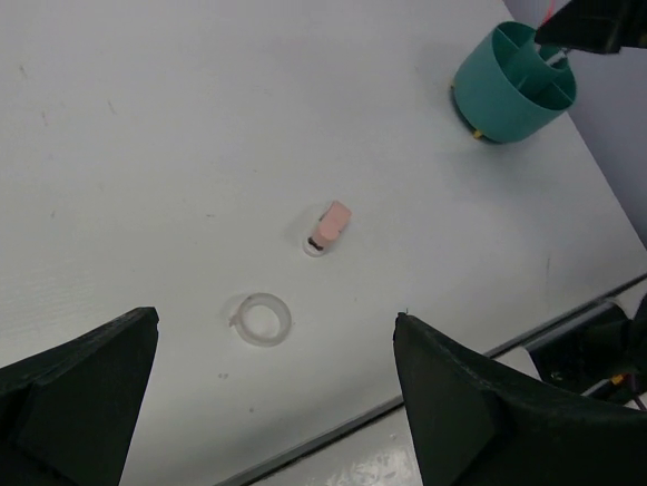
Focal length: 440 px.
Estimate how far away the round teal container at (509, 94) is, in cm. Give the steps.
True span ≈ 13.7 cm
Edge pixels: (481, 41), (541, 126)
Span in the image = √((541 − 481)² + (126 − 41)²) = 104 px
Depth = focal length × true span ÷ span in the image = 440 × 13.7 ÷ 104 = 58.0 cm
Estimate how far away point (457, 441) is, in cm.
9.2
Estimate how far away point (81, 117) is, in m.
0.431
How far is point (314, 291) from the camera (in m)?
0.458
